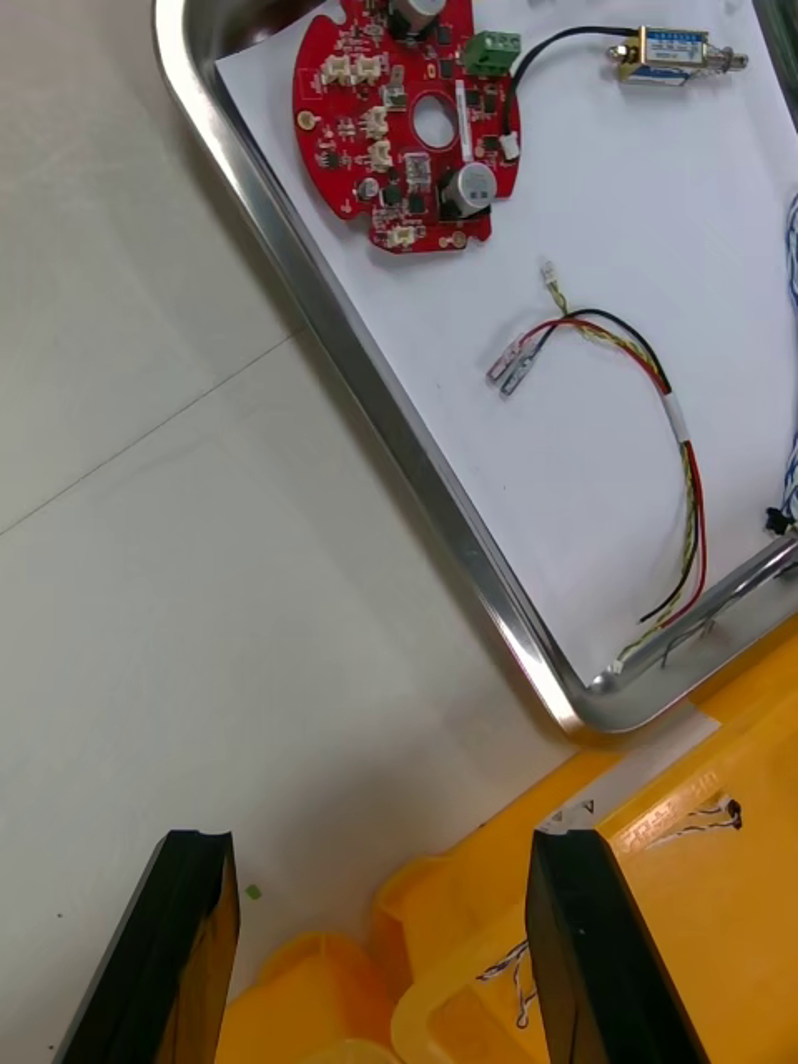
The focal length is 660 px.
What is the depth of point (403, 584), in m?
0.286
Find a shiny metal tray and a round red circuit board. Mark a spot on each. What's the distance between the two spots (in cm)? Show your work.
Shiny metal tray: pixel (190, 42), depth ≈ 21.6 cm
Round red circuit board: pixel (356, 102), depth ≈ 23.0 cm
Offset across the image ≈ 5.6 cm
Depth offset = 23.0 − 21.6 = 1.4 cm
Distance = √(offset across the image² + depth offset²) = √(5.6² + 1.4²) = 5.8 cm
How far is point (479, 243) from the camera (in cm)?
26.2
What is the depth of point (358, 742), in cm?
29.4
